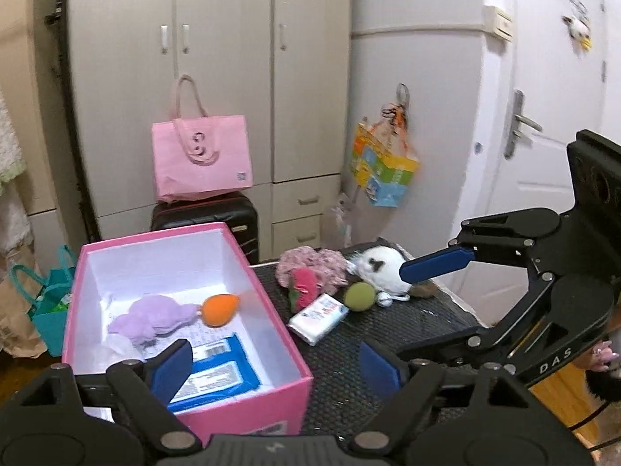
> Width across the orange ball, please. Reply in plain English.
The orange ball is roughly 4.7 centimeters across.
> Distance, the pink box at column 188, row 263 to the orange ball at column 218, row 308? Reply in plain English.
Measured in 3D, the distance from the pink box at column 188, row 263 to the orange ball at column 218, row 308 is 9.3 centimeters.
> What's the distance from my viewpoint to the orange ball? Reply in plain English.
In this image, the depth of the orange ball is roughly 42.5 centimeters.
